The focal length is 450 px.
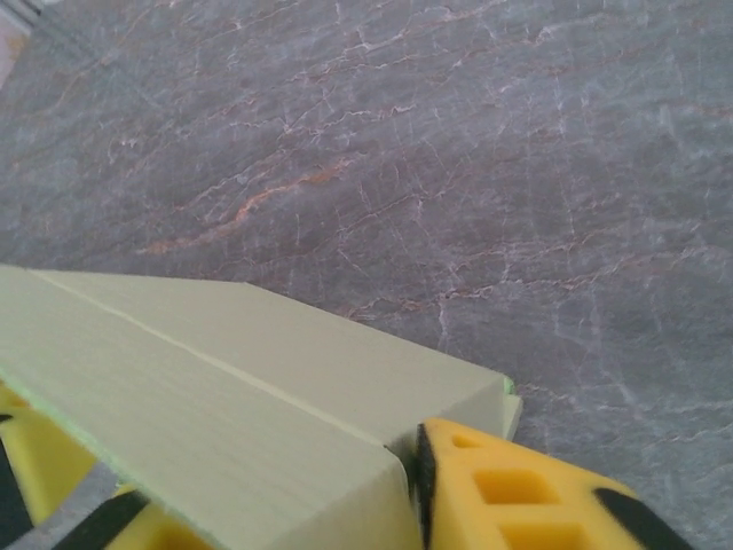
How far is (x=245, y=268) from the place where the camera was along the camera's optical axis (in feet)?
0.950

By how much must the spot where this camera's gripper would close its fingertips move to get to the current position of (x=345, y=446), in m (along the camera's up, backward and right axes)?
(0.005, 0.016, -0.005)

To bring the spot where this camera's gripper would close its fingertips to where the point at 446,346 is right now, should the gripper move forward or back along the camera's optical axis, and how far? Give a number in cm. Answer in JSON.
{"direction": "forward", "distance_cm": 12.8}

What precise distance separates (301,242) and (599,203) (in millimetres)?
167

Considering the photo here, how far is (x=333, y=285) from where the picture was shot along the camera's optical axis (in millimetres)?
259

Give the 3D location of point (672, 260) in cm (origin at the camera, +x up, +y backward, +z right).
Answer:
(0.5, -19.4, 13.2)

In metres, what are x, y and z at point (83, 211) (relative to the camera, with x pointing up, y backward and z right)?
(0.052, -0.387, -0.251)

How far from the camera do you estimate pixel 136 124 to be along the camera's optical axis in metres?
0.398

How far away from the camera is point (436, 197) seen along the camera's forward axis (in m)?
0.251

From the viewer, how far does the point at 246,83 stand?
355 millimetres

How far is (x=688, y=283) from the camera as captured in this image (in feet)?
0.619

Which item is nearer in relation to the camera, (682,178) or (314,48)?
(682,178)

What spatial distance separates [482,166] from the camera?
0.809 ft

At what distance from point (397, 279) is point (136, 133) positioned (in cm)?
29.6

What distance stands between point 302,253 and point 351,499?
219 millimetres

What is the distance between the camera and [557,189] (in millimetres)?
226

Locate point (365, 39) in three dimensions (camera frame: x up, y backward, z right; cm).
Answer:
(16.5, -31.8, -0.4)

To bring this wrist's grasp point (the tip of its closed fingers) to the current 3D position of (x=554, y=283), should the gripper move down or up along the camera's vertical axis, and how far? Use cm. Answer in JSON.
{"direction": "up", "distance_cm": 2.9}

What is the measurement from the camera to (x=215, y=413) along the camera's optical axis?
0.080 meters

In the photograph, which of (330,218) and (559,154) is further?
(330,218)

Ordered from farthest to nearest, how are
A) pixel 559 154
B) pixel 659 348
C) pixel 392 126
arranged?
pixel 392 126
pixel 559 154
pixel 659 348

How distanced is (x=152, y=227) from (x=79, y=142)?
0.558 feet

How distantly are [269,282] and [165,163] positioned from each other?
0.164 metres

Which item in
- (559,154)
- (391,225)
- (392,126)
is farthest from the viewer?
(392,126)

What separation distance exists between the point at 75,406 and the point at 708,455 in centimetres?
20.6

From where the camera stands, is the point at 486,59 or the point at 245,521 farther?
the point at 486,59

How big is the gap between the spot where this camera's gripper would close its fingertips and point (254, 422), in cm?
2.6
